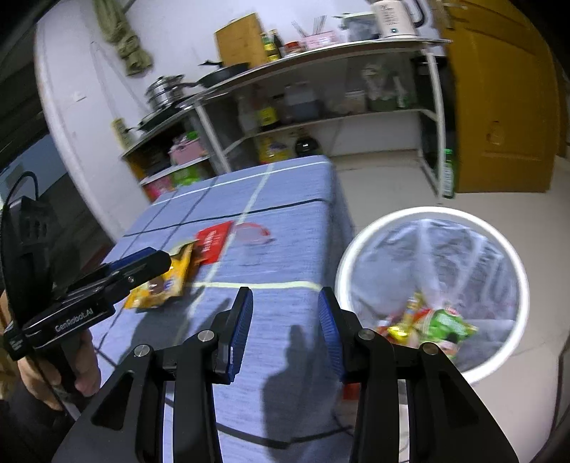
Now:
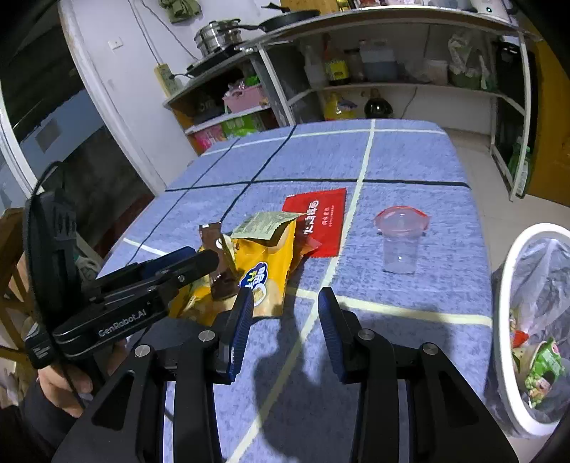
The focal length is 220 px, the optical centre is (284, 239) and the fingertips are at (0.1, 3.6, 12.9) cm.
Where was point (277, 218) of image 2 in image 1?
[185, 242]
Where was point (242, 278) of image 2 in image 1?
[165, 282]
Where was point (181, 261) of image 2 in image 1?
[133, 262]
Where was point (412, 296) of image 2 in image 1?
[256, 276]
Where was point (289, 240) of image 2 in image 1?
[187, 254]
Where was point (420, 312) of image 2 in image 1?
[258, 284]
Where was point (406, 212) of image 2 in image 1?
[247, 227]
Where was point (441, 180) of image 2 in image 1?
[301, 200]
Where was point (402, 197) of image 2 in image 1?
[267, 219]
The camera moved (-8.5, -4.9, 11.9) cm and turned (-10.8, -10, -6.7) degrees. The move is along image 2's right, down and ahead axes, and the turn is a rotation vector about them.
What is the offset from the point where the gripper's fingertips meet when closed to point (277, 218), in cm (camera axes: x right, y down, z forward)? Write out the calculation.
Same point in image 1: (185, 242)
Lens distortion: too large to triangulate
Estimated depth ≈ 19.5 cm
Right of the camera = (x - centre x) · depth / focal length = (277 - 284) · 19.5 / 220 = -0.6 cm
Down from the camera = (y - centre y) · depth / focal length = (218 - 239) · 19.5 / 220 = -1.9 cm
Offset = (right, down, depth) - fingertips = (-0.6, -1.9, 19.5) - (0.1, 3.6, 12.9) = (-0.7, -5.5, 6.6) cm
If I closed now, would that point be between the fingertips? no
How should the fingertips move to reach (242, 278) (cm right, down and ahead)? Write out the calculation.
Same point in image 1: (165, 282)
Lens distortion: significant, but it mostly cancels in the depth
Corrected for the turn = (165, 282) rotated by (10.8, 10, 6.7) degrees = (210, 228)
Disparity in y = 228 - 278 = -50 px
Pixels from centre = 228 - 239 = -11 px
Depth = (focal length · move down - pixels from centre · move ahead) / disparity = (220 · (-4.9) - (-11) · 11.9) / (-50) = (-1078 - (-130.9)) / (-50) = -947.1 / (-50) = 18.9 cm
Right of the camera = (x - centre x) · depth / focal length = (242 - 284) · 18.9 / 220 = -3.6 cm
Down from the camera = (y - centre y) · depth / focal length = (278 - 239) · 18.9 / 220 = 3.4 cm
Offset = (right, down, depth) - fingertips = (-3.6, 3.4, 18.9) - (0.1, 3.6, 12.9) = (-3.7, -0.2, 6.0) cm
If I closed now, would that point be between the fingertips? no
